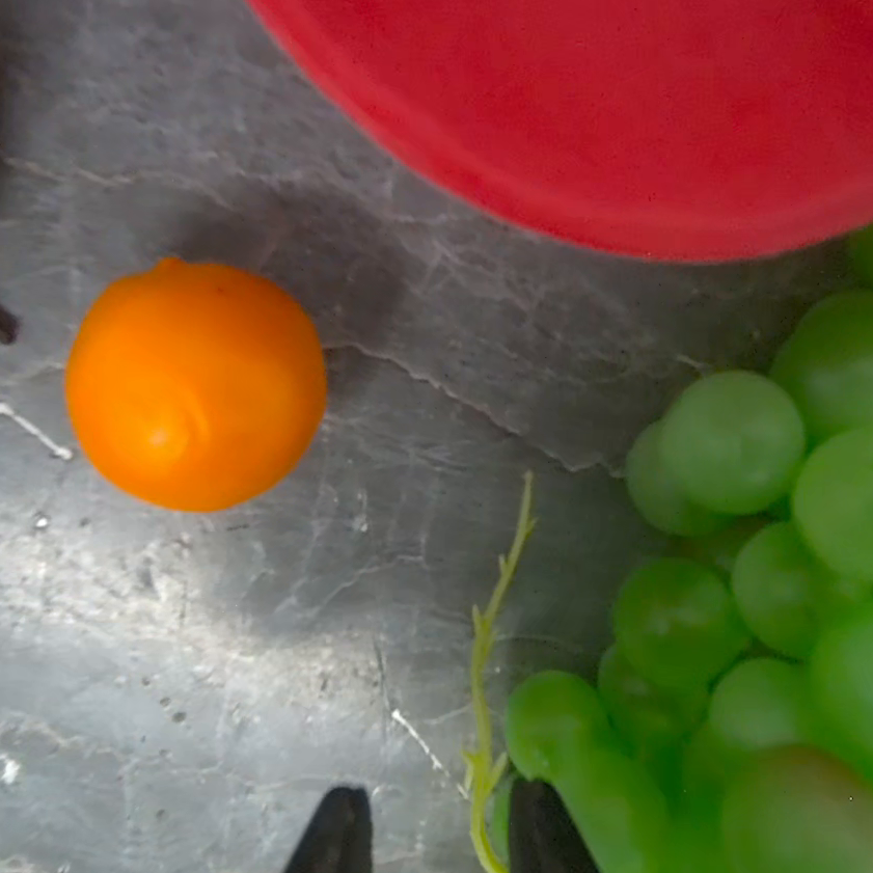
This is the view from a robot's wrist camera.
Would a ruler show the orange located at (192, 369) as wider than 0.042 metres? no
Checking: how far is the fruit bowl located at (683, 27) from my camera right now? The fruit bowl located at (683, 27) sits about 8 centimetres away.
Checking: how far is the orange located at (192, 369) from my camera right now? That's 8 centimetres.
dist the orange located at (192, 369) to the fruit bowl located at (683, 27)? Around 7 centimetres.
